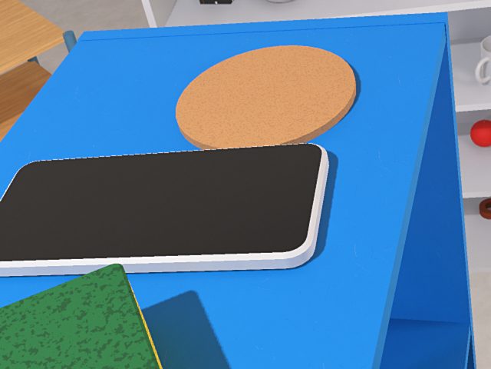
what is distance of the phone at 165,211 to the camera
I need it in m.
0.369 metres or so.
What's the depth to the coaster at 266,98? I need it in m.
Roughly 0.428 metres.
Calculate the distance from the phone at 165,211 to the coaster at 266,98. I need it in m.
Around 0.090 metres, point to point.
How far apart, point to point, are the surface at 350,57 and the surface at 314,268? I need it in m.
0.150 metres
